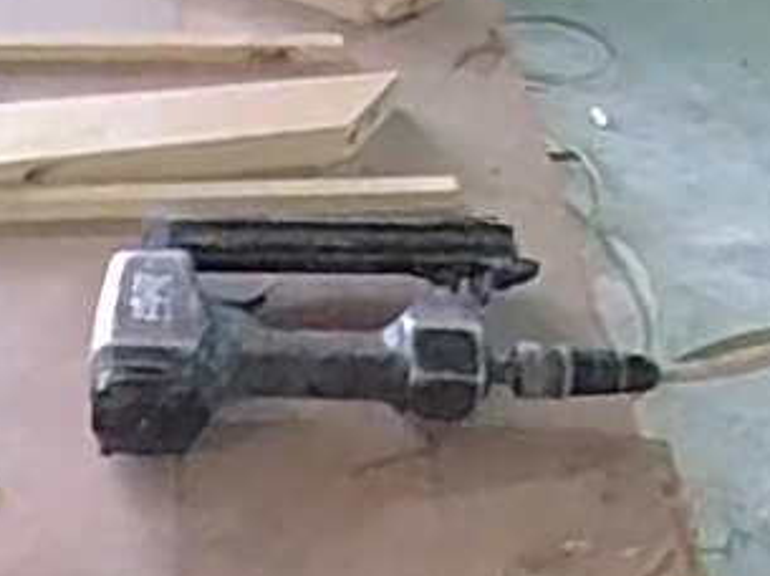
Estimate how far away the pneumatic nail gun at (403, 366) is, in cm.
79.1
